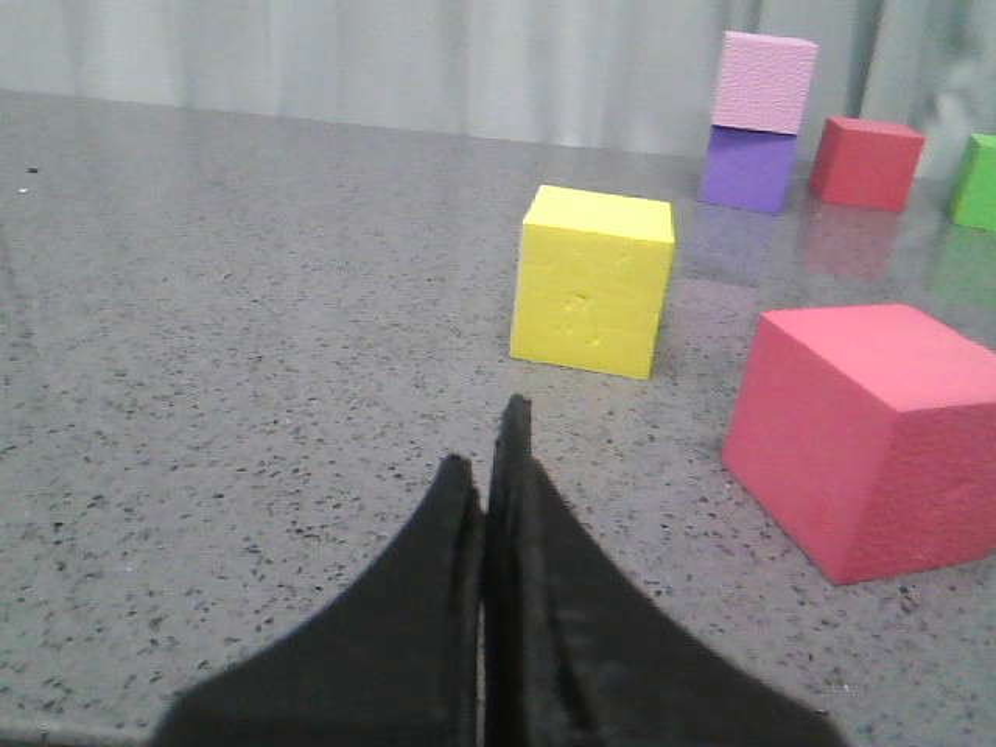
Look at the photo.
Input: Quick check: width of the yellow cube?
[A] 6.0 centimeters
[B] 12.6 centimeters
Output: A
